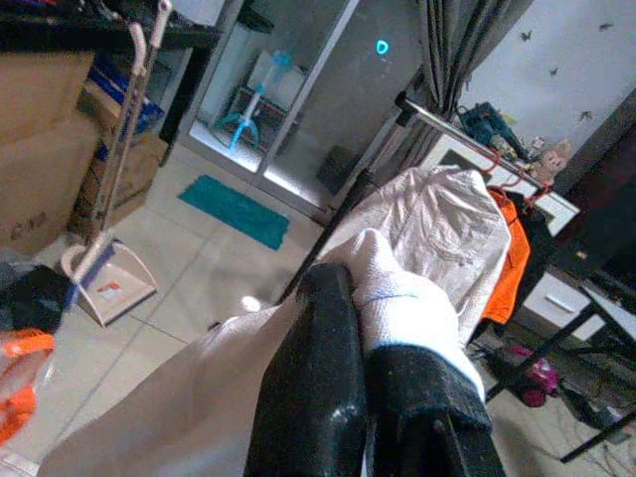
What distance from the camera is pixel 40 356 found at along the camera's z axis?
0.68m

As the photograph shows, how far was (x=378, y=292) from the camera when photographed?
78mm

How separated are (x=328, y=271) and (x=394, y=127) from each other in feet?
2.54

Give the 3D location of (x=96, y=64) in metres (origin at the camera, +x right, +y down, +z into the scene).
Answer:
(-0.654, -0.516, 1.188)

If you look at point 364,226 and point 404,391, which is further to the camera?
point 364,226

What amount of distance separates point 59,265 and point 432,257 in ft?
3.35

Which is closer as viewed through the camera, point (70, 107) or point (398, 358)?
point (398, 358)

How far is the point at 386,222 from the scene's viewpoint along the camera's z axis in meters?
1.12

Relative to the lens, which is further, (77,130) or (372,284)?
(77,130)

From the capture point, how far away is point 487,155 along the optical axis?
97.3cm

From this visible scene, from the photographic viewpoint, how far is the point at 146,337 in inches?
45.57

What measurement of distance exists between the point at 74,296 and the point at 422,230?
37.53 inches

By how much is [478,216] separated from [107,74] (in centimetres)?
113.4

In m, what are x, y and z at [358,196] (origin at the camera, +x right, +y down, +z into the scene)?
(0.084, -0.094, 0.887)

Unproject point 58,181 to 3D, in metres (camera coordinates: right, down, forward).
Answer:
(-0.662, -0.148, 1.025)

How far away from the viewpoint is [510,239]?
1048 mm

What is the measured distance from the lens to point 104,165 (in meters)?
1.17

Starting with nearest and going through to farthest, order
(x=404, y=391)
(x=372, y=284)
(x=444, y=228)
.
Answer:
1. (x=404, y=391)
2. (x=372, y=284)
3. (x=444, y=228)

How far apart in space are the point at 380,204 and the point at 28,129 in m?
0.86

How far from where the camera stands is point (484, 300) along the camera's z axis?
3.536 ft

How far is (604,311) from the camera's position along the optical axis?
1.25 metres

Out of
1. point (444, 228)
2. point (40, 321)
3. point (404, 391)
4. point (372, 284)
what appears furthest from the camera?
point (444, 228)

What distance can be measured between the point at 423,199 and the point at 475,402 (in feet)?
3.50
